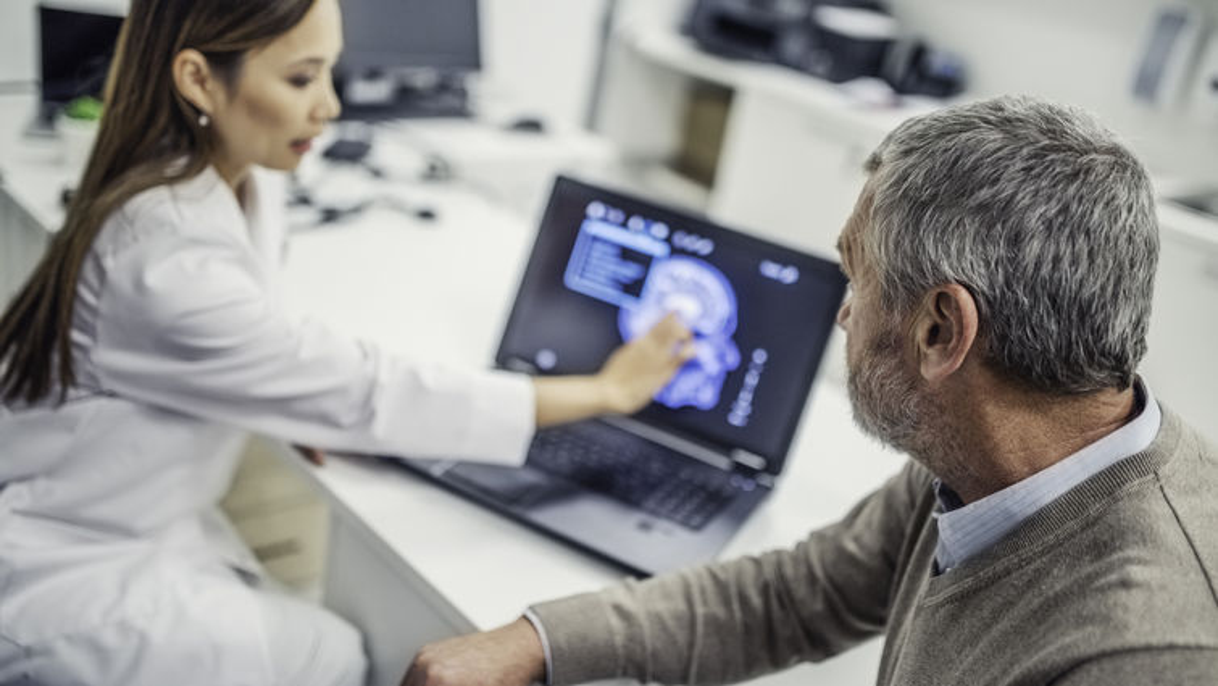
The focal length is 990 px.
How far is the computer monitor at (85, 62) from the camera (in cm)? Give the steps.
Opposite edges: (50, 4), (50, 122)
Physical size ≈ 22.9 cm
Size in the image = 122 - 4 = 118 px
Depth = focal length · physical size / size in the image = 990 · 22.9 / 118 = 192.1 cm
